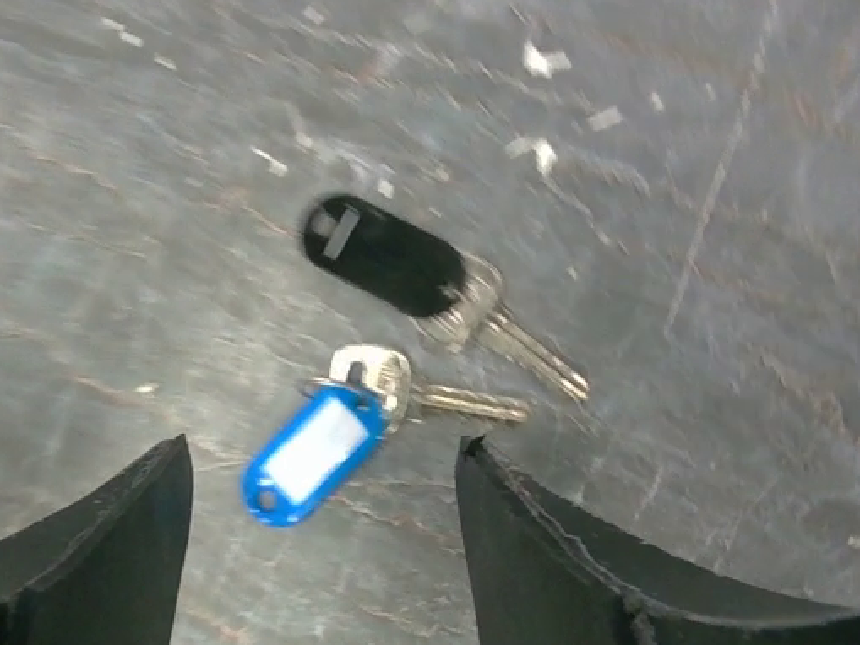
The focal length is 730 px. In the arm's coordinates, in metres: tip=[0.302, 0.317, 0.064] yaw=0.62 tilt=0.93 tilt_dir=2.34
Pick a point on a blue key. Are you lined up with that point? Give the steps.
Blue key: at (321, 446)
Spot straight below the gripper: (358, 439)
Error right in the image ≈ -0.010 m
Error up in the image ≈ -0.002 m
Image right, in the arm's axes = (cos(yaw), sin(yaw)) = (cos(0.62), sin(0.62)) = (0.814, 0.581)
Image up, in the arm's axes = (-sin(yaw), cos(yaw)) = (-0.581, 0.814)
Move = error right * image right + error up * image up = -0.010 * (0.814, 0.581) + (-0.002) * (-0.581, 0.814) = (-0.007, -0.007) m
Goal = tip + move = (0.302, 0.317) + (-0.007, -0.007) = (0.295, 0.310) m
Distance to move = sqrt((-0.007)^2 + (-0.007)^2) = 0.010 m
Lined up (within 0.02 m)? 0.010 < 0.02, so yes
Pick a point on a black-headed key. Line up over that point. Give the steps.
Black-headed key: at (391, 259)
Spot straight below the gripper: (358, 439)
Error right in the image ≈ 0.009 m
Error up in the image ≈ 0.049 m
Image right, in the arm's axes = (cos(yaw), sin(yaw)) = (cos(0.62), sin(0.62)) = (0.814, 0.581)
Image up, in the arm's axes = (-sin(yaw), cos(yaw)) = (-0.581, 0.814)
Move = error right * image right + error up * image up = 0.009 * (0.814, 0.581) + 0.049 * (-0.581, 0.814) = (-0.021, 0.045) m
Goal = tip + move = (0.302, 0.317) + (-0.021, 0.045) = (0.281, 0.362) m
Distance to move = sqrt((-0.021)^2 + 0.045^2) = 0.050 m
Lined up to begin with (within 0.02 m)? 0.050 >= 0.02, so no
